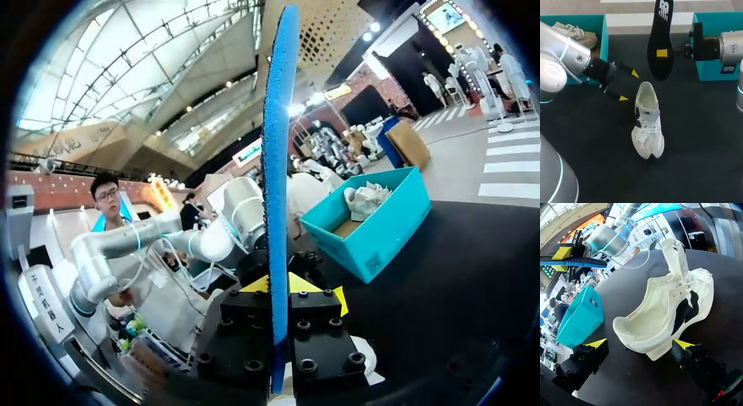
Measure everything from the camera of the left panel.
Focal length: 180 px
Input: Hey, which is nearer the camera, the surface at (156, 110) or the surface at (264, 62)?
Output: surface at (156, 110)
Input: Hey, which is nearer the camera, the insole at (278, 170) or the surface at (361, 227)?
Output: insole at (278, 170)
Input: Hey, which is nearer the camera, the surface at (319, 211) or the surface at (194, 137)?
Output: surface at (319, 211)
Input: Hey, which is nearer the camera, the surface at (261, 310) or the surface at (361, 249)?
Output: surface at (261, 310)
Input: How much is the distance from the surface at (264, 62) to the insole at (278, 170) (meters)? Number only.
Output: 6.941
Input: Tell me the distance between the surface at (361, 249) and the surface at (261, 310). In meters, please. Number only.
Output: 0.330
